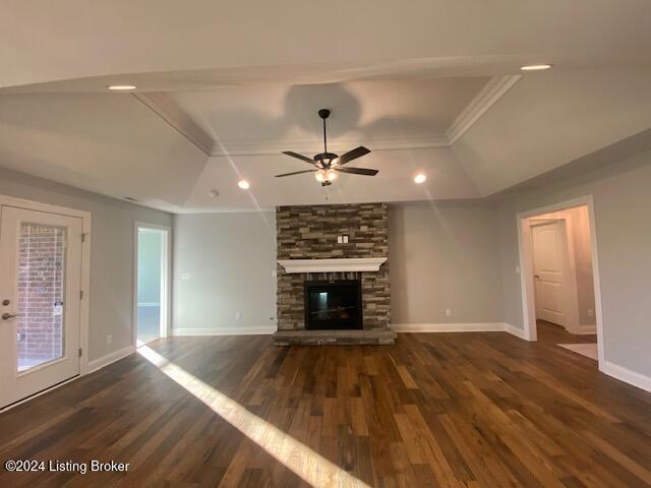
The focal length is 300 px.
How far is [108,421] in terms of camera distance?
2693mm

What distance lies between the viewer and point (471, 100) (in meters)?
3.16

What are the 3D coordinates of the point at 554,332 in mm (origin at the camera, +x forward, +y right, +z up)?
(5352, 4131, -1603)

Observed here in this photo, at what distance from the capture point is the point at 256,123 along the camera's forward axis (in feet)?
11.8

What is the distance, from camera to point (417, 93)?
3012mm

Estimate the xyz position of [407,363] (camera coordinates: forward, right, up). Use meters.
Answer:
(4.02, 1.11, -1.62)

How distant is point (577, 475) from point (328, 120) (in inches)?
148

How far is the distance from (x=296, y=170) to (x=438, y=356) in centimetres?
345

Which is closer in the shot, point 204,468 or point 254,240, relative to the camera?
point 204,468

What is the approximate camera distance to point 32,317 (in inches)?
130

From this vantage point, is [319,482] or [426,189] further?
[426,189]

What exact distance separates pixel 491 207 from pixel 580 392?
11.8 ft

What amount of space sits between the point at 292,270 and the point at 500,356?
11.3 feet

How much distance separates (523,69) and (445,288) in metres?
4.55

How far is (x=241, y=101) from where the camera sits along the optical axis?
3.10m

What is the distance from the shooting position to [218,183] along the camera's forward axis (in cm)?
486

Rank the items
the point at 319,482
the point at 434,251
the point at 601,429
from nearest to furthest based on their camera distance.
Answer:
the point at 319,482
the point at 601,429
the point at 434,251

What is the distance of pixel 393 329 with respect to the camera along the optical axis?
564cm

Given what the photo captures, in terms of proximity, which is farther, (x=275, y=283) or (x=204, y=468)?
(x=275, y=283)

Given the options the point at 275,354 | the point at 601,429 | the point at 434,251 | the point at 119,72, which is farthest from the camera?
the point at 434,251

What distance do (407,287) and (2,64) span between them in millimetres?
5584

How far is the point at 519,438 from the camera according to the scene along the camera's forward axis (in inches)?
91.4

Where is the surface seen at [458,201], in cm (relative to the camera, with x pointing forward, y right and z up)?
(549, 245, 78)
